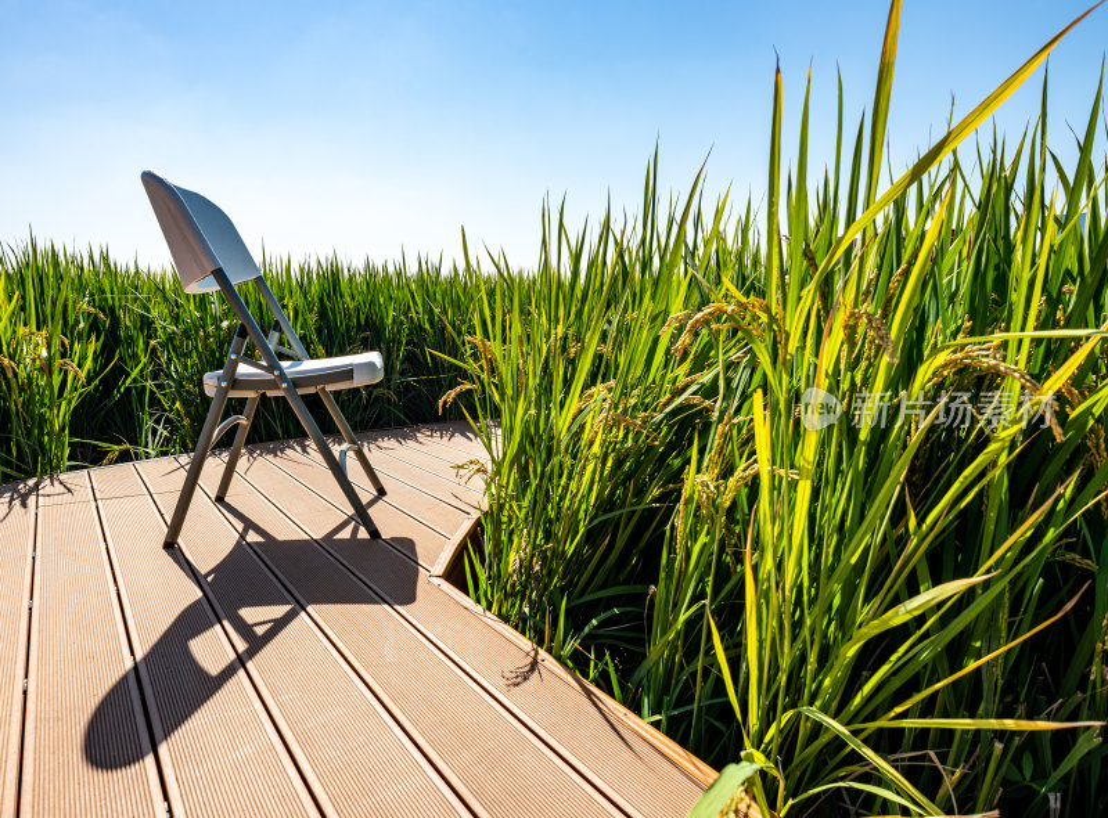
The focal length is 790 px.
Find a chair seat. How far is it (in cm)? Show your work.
Pixel: (304, 375)
Edge pixels: (204, 385), (384, 367)
Apparent span = √((384 - 204)² + (385 - 367)²) = 181 px
Real span ≈ 40.6 cm
Depth = focal length · real span / apparent span = 790 · 40.6 / 181 = 177.2 cm
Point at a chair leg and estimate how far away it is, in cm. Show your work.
Pixel: (295, 399)
Edge pixels: (218, 269), (376, 537)
Apparent span = √((376 - 218)² + (537 - 269)²) = 311 px
Real span ≈ 65.5 cm
Depth = focal length · real span / apparent span = 790 · 65.5 / 311 = 166.4 cm
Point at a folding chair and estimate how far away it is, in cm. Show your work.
Pixel: (248, 375)
Edge pixels: (148, 170), (370, 536)
Apparent span = √((370 - 148)² + (536 - 170)²) = 428 px
Real span ≈ 92.8 cm
Depth = focal length · real span / apparent span = 790 · 92.8 / 428 = 171.3 cm
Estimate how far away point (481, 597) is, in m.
1.395
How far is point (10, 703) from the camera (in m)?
1.131
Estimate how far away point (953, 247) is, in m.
1.028
